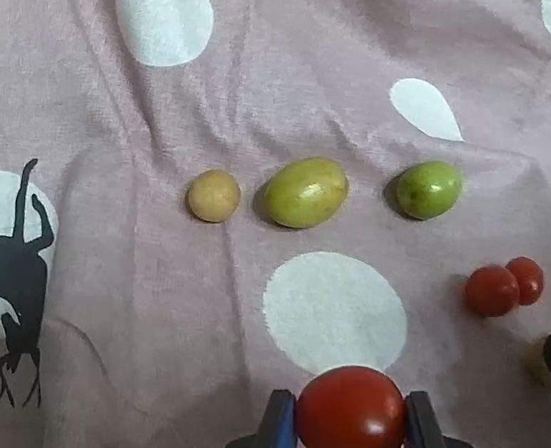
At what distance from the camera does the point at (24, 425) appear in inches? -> The point at (24, 425) sits 5.3 in from the camera.
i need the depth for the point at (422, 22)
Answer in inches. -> The image puts the point at (422, 22) at a depth of 10.9 in.
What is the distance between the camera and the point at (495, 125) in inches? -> Looking through the camera, the point at (495, 125) is about 13.0 in away.
